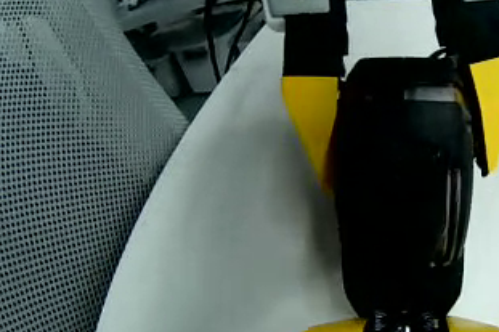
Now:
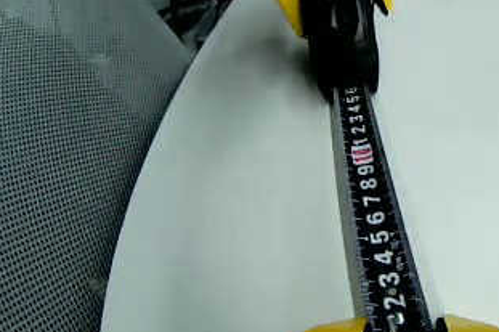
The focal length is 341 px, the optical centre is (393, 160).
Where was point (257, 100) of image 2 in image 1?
[254, 264]
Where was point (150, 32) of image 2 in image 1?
[124, 92]
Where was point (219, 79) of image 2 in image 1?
[207, 191]
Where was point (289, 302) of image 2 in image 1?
out of view
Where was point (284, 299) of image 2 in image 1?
out of view
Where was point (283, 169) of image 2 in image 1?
out of view
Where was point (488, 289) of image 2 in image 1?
out of view
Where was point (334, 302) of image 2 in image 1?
out of view
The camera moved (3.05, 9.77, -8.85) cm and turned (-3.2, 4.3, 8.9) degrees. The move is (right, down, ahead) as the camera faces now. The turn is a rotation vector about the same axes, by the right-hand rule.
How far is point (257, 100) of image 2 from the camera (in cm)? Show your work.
Match in image 1: (254, 264)
Lens distortion: too large to triangulate
Estimated depth ≈ 23.6 cm
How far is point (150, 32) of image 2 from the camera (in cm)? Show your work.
Match in image 1: (124, 92)
Lens distortion: too large to triangulate
Estimated depth ≈ 25.0 cm
